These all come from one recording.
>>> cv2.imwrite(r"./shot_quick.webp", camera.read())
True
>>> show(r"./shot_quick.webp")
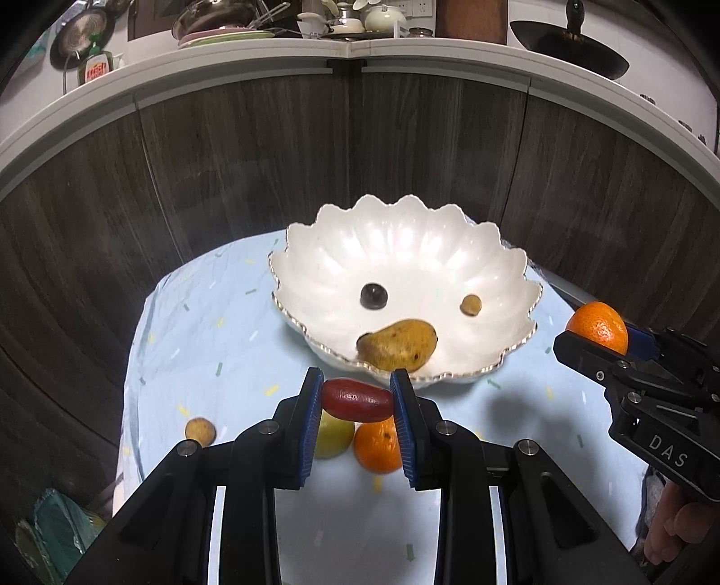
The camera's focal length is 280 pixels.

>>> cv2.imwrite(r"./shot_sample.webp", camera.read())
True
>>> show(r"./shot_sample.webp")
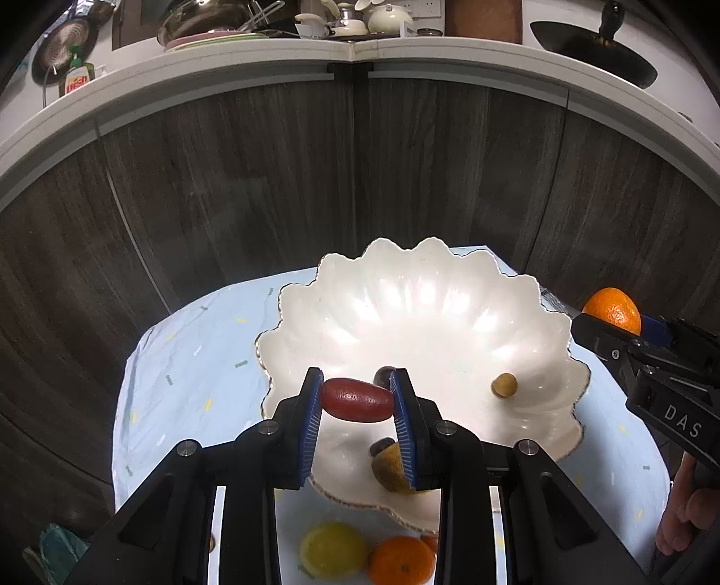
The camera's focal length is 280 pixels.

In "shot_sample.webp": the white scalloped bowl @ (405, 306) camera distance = 30.4 centimeters
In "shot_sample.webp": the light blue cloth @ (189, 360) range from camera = 26.5 centimeters
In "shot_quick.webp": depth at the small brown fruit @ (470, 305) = 28.4 centimeters
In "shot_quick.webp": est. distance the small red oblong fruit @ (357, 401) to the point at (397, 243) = 29.5 centimeters
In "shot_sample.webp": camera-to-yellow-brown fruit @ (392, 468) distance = 15.6 centimeters
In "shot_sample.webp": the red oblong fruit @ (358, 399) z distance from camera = 10.7 centimeters
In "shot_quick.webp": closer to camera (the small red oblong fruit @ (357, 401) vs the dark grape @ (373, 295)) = the small red oblong fruit
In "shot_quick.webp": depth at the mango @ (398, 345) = 21.7 centimeters
